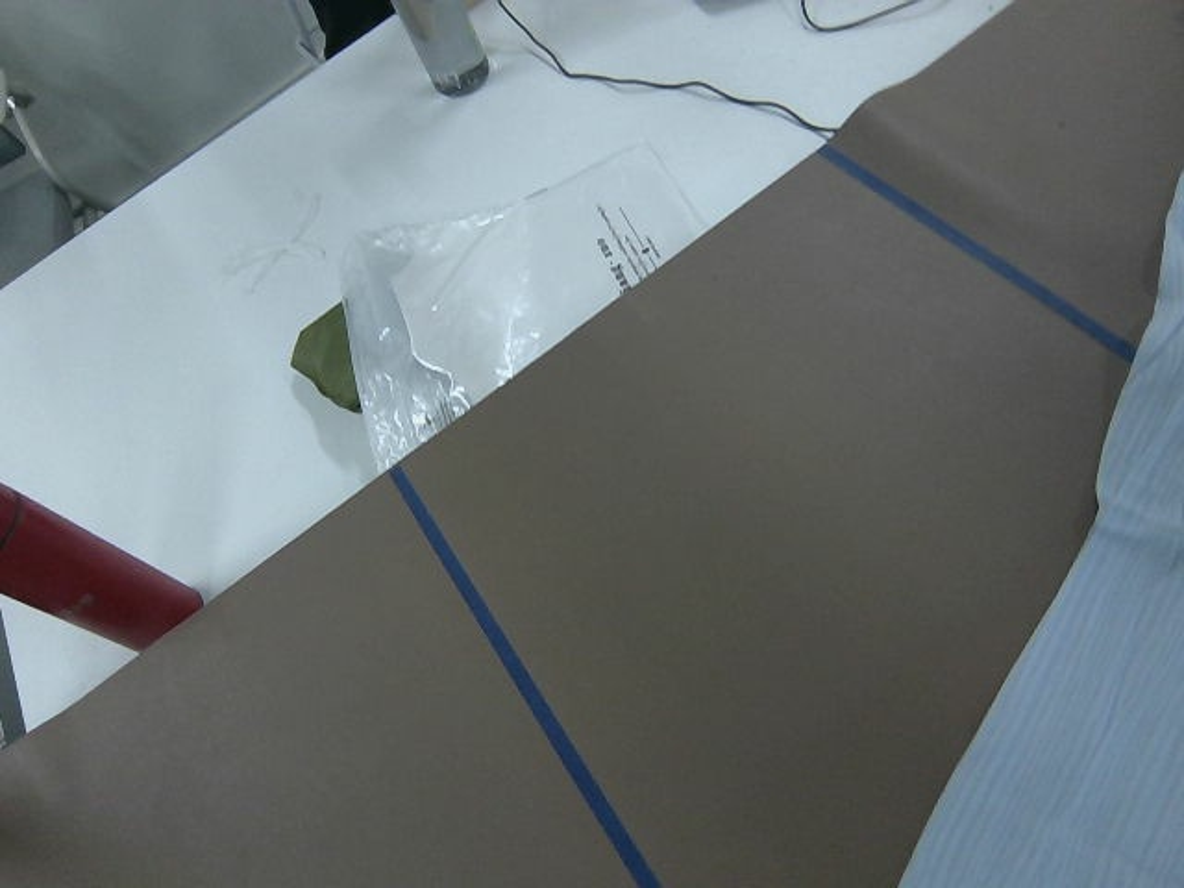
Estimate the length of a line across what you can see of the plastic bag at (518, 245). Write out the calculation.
Real size ≈ 36.3 cm
Edge pixels: (354, 367), (649, 149)
Apparent size = √((649 − 354)² + (367 − 149)²) = 367 px
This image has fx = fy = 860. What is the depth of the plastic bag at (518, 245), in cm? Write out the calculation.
Distance = focal length × real size ÷ apparent size = 860 × 36.3 ÷ 367 = 85.1 cm
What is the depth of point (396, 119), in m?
1.00
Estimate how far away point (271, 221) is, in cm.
97.2
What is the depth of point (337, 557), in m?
0.59
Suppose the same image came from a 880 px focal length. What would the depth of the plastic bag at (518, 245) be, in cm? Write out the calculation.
Distance = focal length × real size ÷ apparent size = 880 × 36.3 ÷ 367 = 87.0 cm
